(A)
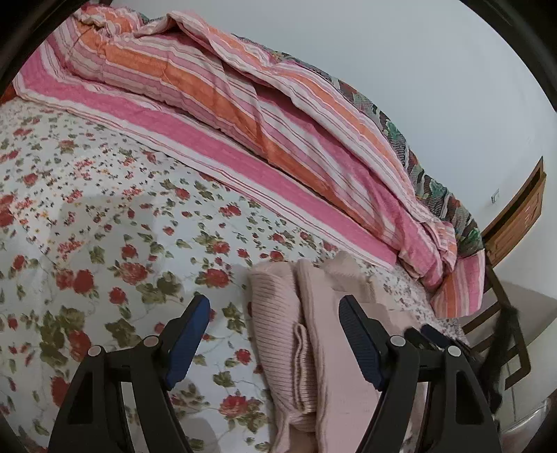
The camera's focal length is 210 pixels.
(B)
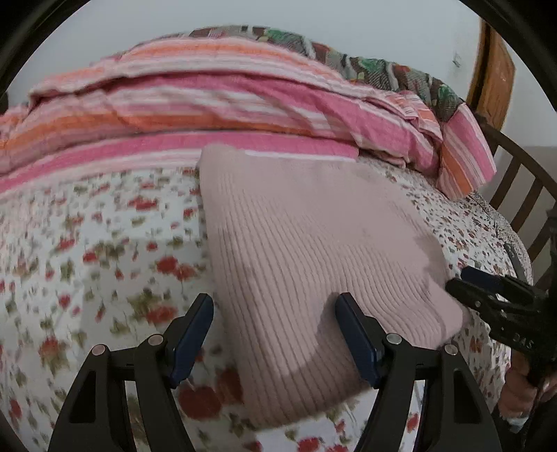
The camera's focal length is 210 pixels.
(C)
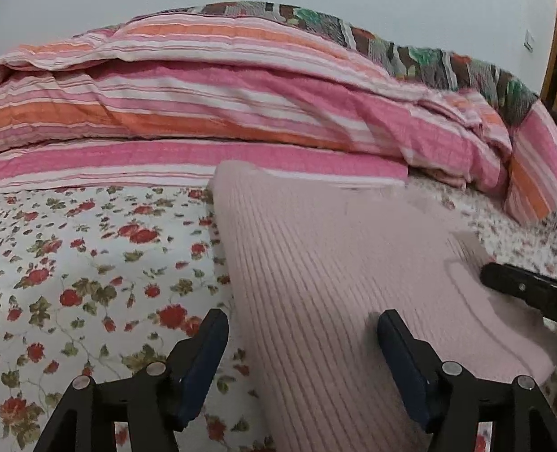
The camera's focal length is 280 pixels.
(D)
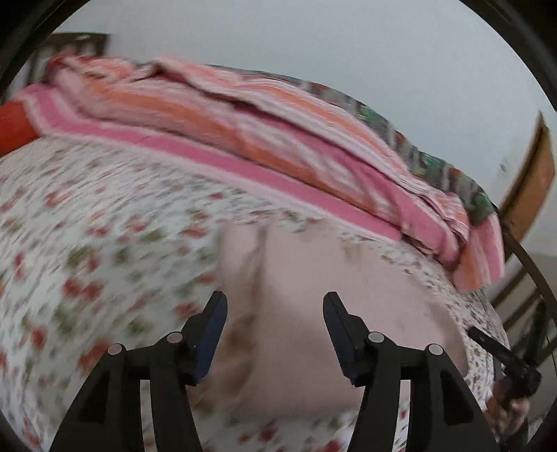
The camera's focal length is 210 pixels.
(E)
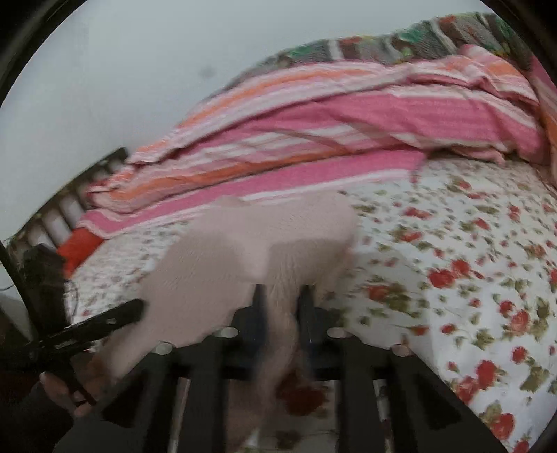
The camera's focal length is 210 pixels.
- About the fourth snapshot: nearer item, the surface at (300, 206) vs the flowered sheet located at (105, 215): The flowered sheet located at (105, 215).
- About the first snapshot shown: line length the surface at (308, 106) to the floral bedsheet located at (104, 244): 34.2 centimeters.
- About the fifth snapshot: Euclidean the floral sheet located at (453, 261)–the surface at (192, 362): 19.1 centimeters.
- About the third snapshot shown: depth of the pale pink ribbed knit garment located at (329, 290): 13.6 centimeters.
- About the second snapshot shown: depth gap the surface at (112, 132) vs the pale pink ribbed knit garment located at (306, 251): 14.3 centimeters.
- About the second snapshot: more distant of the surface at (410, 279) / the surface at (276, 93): The surface at (276, 93).
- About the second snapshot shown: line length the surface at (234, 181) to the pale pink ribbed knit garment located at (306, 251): 10.2 centimeters.
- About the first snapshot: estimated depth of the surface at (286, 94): 28.5 centimeters.
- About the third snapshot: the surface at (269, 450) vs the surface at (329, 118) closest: The surface at (269, 450).
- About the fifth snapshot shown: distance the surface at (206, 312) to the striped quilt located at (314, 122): 32.0 centimeters.
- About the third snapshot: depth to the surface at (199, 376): 7.9 centimeters.
